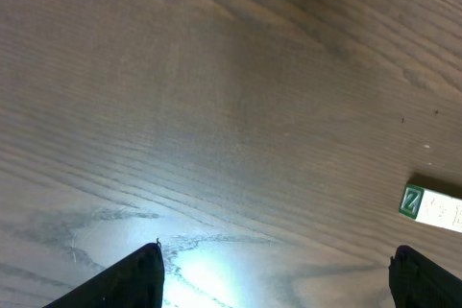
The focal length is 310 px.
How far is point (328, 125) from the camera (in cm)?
29.0
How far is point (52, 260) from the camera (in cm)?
25.5
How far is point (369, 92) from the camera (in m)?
0.295
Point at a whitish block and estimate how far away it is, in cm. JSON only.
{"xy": [436, 209], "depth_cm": 28.2}
